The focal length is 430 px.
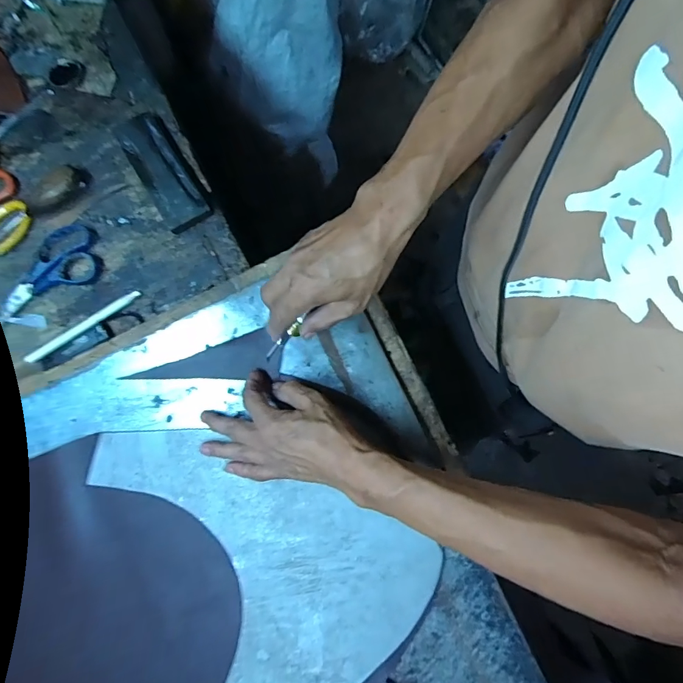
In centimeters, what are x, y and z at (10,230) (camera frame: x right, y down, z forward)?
(-38.5, -12.9, 49.5)

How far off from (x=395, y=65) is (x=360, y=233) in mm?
1442

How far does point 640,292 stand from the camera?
0.702 ft

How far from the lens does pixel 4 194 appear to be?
0.502 m

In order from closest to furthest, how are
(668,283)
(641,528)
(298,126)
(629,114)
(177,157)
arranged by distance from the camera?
1. (668,283)
2. (629,114)
3. (641,528)
4. (177,157)
5. (298,126)

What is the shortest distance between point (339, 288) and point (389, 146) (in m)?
1.360

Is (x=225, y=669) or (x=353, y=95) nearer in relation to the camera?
(x=225, y=669)

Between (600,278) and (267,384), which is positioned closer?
(600,278)

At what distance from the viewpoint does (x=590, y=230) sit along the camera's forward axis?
26.9cm

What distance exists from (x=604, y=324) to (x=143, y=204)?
48.2 cm

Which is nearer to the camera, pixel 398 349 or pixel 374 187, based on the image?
pixel 374 187

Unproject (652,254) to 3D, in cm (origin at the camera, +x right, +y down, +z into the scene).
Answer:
(14.8, -4.1, 20.2)

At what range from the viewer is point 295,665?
0.399 m

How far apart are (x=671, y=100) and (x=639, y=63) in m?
0.029

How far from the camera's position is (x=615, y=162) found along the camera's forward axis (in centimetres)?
24.3

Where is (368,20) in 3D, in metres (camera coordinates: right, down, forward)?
(0.079, -0.934, 1.242)

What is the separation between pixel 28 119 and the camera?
21.03 inches

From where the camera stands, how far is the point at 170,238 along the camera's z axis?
491mm

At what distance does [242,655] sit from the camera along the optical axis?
40.5 cm

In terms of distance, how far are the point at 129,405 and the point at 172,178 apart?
0.855 ft

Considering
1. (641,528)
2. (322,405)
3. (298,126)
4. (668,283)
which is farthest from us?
(298,126)

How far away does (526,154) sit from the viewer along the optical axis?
336 millimetres

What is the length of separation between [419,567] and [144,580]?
0.279 meters
